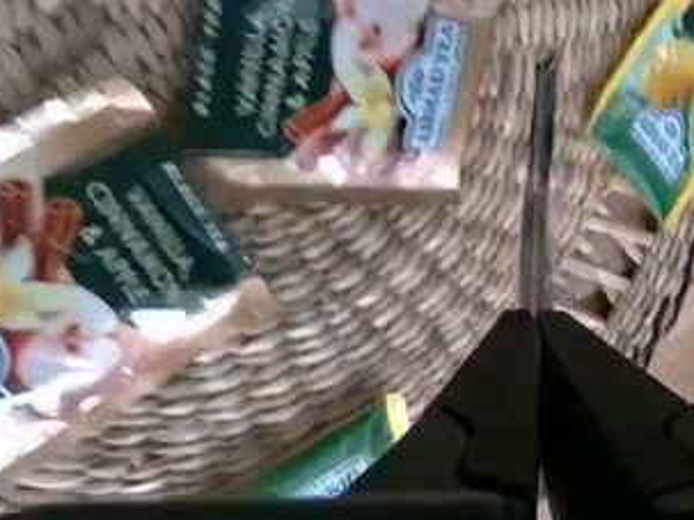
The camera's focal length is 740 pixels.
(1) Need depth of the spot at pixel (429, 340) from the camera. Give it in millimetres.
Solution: 212 mm
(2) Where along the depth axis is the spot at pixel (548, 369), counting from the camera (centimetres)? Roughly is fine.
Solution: 9 cm
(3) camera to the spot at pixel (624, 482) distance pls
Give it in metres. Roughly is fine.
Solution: 0.06 m
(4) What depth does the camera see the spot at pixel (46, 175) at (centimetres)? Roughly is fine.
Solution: 15 cm
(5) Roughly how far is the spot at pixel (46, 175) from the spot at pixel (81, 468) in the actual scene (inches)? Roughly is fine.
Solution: 3 in
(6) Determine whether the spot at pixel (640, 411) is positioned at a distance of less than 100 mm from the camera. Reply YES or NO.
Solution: YES
